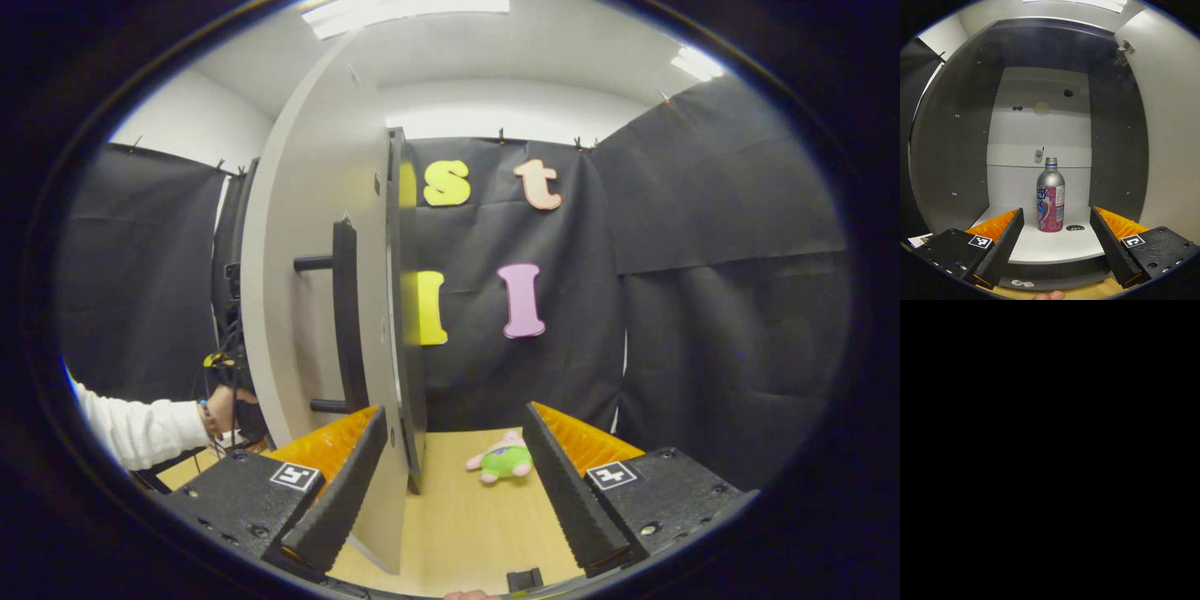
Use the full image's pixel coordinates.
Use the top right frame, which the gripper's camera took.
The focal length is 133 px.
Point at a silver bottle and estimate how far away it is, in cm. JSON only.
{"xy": [1050, 196], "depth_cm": 26.0}
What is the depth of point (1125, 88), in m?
0.26
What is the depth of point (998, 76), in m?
0.38
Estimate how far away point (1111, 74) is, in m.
0.31
